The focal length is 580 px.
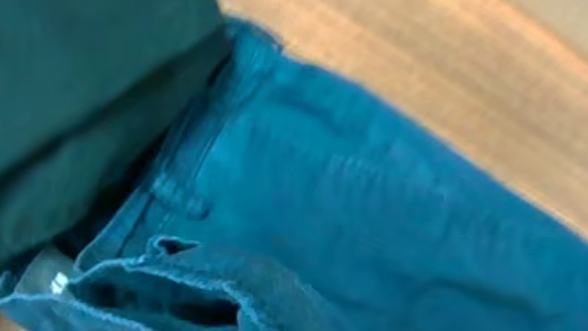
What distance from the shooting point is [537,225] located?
0.38 m

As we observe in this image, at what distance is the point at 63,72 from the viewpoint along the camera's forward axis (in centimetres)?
25.0

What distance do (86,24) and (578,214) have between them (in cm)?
35.1

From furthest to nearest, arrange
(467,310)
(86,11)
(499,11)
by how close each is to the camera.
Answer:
(499,11)
(467,310)
(86,11)

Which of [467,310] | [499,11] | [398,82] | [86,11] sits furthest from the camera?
[499,11]

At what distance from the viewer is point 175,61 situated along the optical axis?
28.5cm

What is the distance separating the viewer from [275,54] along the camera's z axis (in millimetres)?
348

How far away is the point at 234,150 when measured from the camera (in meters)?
0.33

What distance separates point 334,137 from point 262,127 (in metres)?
0.04

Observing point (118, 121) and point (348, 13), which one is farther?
point (348, 13)

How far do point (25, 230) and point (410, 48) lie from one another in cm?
27.6

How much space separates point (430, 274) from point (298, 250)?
83 millimetres

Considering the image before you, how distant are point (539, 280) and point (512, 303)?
29 mm

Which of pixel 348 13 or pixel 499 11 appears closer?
pixel 348 13

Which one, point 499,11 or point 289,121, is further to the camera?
point 499,11

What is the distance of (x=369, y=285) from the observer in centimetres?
32.9

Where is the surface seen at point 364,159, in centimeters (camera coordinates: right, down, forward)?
(4.3, -0.3, 35.3)

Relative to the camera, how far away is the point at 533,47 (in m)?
0.45

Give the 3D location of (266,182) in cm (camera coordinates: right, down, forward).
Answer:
(-1.5, 1.0, 33.0)

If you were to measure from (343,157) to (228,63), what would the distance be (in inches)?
3.37

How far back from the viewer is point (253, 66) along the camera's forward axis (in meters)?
0.34

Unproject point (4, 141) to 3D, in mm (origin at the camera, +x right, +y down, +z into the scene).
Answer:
(-114, -9, 236)

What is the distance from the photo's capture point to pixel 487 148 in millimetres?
405
